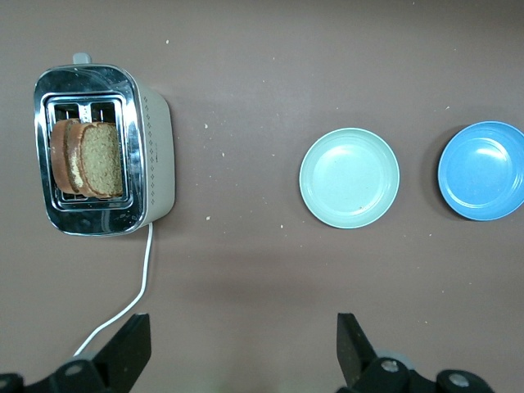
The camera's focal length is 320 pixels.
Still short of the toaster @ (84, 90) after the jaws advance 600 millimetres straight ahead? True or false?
false
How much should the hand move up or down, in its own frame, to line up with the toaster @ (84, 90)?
up by 7.6 inches
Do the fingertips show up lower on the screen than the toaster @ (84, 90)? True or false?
true
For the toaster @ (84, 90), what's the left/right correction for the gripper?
left by 9.7 inches
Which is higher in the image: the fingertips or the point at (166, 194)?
the point at (166, 194)
